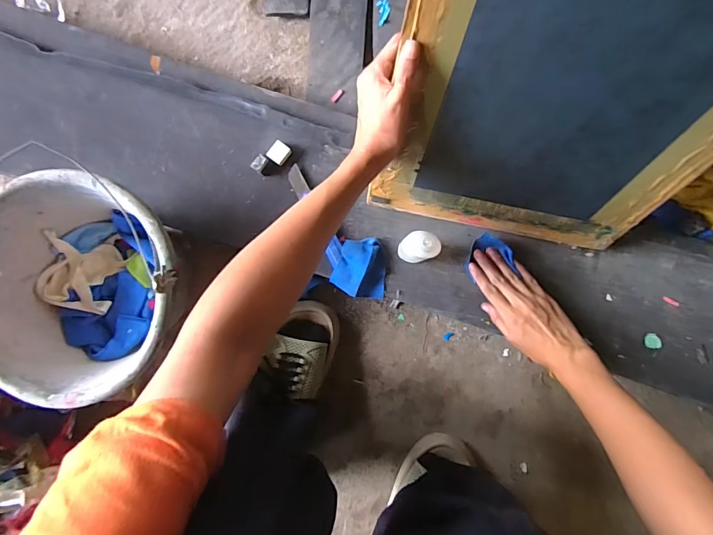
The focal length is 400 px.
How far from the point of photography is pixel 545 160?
395 mm

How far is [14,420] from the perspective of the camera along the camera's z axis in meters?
0.50

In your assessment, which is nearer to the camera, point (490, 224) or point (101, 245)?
point (490, 224)

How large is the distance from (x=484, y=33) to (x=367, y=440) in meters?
0.52

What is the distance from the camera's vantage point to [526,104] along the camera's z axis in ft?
1.14

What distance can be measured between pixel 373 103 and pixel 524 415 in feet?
1.57

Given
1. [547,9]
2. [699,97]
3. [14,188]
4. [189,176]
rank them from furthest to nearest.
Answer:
[189,176]
[14,188]
[699,97]
[547,9]

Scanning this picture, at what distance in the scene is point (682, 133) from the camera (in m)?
0.35

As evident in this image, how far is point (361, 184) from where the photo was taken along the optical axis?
0.37 m

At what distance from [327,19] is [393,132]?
0.32m

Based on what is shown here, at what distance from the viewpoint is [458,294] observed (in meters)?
0.52

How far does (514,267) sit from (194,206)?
42.3cm

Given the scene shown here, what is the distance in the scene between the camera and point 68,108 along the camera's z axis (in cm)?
54.4

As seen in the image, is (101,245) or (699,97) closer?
(699,97)

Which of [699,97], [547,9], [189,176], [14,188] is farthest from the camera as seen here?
[189,176]

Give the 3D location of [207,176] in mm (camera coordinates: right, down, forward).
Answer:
(-197, -120, 527)

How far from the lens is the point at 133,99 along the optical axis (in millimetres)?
538

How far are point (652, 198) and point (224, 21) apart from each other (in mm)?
611

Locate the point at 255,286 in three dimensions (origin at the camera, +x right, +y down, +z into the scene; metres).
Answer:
(-0.071, 0.013, 0.282)

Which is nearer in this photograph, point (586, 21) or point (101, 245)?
point (586, 21)

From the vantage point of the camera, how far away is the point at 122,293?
1.761ft

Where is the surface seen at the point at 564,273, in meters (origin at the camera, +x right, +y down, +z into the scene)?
(0.271, 0.008, 0.518)

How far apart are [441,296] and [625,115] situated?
27.4 cm
